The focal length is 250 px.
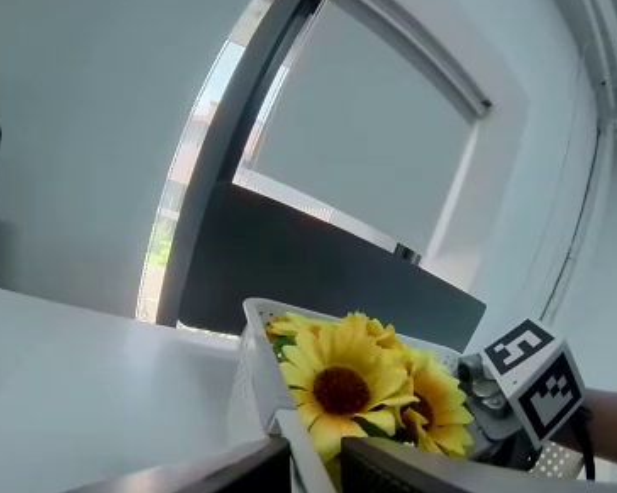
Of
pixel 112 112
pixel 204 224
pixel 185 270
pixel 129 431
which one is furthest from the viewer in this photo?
pixel 185 270

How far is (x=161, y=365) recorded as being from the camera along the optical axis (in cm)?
28.0

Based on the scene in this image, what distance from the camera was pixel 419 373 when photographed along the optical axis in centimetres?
14.1

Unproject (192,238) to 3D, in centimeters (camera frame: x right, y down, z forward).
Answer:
(-28.9, -3.0, 62.3)

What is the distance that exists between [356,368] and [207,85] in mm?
615

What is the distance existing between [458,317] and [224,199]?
2.069ft

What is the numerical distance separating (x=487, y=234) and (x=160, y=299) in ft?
3.200

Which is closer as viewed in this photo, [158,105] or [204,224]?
[204,224]

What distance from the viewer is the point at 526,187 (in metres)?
0.790

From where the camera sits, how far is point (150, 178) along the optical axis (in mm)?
487

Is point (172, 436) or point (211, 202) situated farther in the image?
point (211, 202)

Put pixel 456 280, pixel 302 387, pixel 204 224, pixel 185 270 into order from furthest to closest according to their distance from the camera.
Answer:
pixel 456 280
pixel 185 270
pixel 204 224
pixel 302 387

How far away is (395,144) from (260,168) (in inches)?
16.25

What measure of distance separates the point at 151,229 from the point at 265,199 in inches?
11.28

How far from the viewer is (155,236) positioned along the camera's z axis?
51.5 centimetres

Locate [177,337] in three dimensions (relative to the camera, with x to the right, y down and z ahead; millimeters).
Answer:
(-209, 135, 359)

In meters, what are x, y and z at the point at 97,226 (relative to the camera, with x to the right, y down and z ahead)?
(-0.427, -0.064, 0.452)

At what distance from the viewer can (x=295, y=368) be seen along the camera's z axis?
129 millimetres

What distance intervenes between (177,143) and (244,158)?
0.649 feet

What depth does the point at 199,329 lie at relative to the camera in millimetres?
383

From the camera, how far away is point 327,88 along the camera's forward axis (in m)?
0.648

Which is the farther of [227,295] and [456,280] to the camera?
[456,280]

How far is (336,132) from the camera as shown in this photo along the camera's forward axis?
676mm
